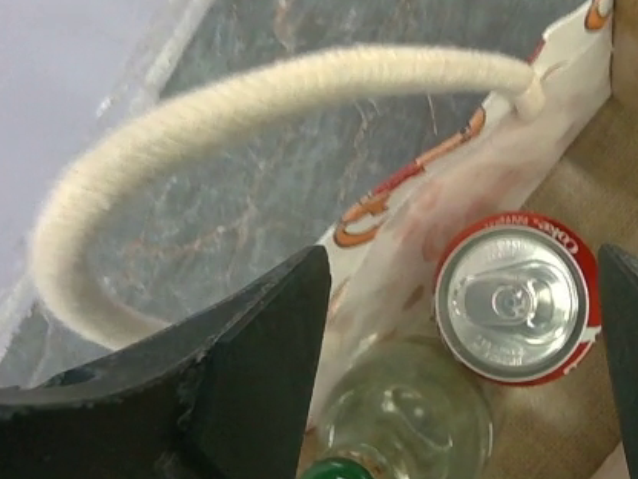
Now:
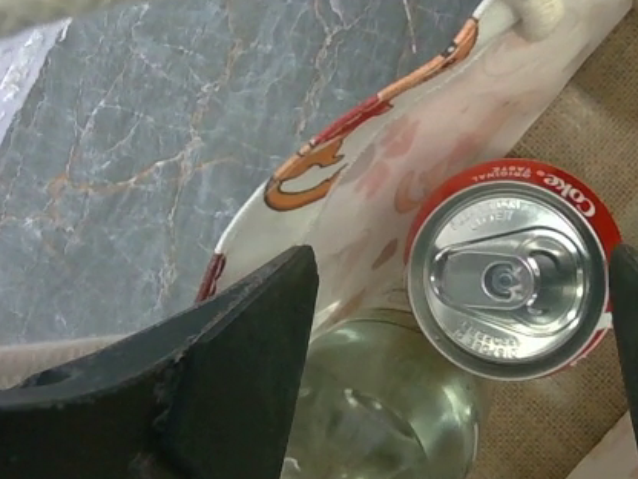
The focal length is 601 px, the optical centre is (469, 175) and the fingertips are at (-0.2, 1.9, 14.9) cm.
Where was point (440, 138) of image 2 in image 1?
[459, 199]
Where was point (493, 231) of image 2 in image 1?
[500, 264]
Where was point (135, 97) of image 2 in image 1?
[202, 174]
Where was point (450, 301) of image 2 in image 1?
[467, 319]
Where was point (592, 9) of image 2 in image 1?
[572, 99]
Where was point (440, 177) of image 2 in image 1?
[459, 230]
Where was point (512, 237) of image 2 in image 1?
[515, 268]
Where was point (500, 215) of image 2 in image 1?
[506, 252]
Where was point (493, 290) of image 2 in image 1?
[500, 310]
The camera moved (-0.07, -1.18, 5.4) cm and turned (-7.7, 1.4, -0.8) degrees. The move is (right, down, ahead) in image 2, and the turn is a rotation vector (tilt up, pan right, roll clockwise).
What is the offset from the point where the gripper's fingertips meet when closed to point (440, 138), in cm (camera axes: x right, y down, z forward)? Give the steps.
In image 1: (459, 199)
Lens distortion: small
With the camera's turn undone = (459, 199) rotated by (7.7, -1.4, 0.8) degrees = (444, 118)
Parallax in y = 118 - 138 = -20 px
Pixels from centre = 118 - 175 = -57 px
Depth = (focal length * move down - pixels from centre * move ahead) / parallax = (601 * (-1.18) - (-57) * 5.4) / (-20) = (-709.18 - (-307.8)) / (-20) = -401.38 / (-20) = 20.1 cm
Right of the camera = (x - centre x) * depth / focal length = (440 - 469) * 20.1 / 601 = -1.0 cm
Down from the camera = (y - centre y) * depth / focal length = (138 - 175) * 20.1 / 601 = -1.2 cm
Offset = (right, down, depth) - fingertips = (-1.0, -1.2, 20.1) - (-0.2, 1.9, 14.9) = (-0.8, -3.1, 5.2) cm
Would closing now pinch that exact spot? no
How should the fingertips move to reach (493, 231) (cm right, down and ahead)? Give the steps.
In image 1: (500, 264)
Lens distortion: small
With the camera's turn undone = (500, 264) rotated by (7.7, -1.4, 0.8) degrees = (484, 183)
Parallax in y = 183 - 231 = -48 px
Pixels from centre = 183 - 175 = 8 px
Depth = (focal length * move down - pixels from centre * move ahead) / parallax = (601 * (-1.18) - 8 * 5.4) / (-48) = (-709.18 - 43.2) / (-48) = -752.38 / (-48) = 15.7 cm
Right of the camera = (x - centre x) * depth / focal length = (493 - 469) * 15.7 / 601 = 0.6 cm
Down from the camera = (y - centre y) * depth / focal length = (231 - 175) * 15.7 / 601 = 1.5 cm
Offset = (right, down, depth) - fingertips = (0.6, 1.5, 15.7) - (-0.2, 1.9, 14.9) = (0.8, -0.4, 0.8) cm
Would closing now pinch that exact spot? maybe
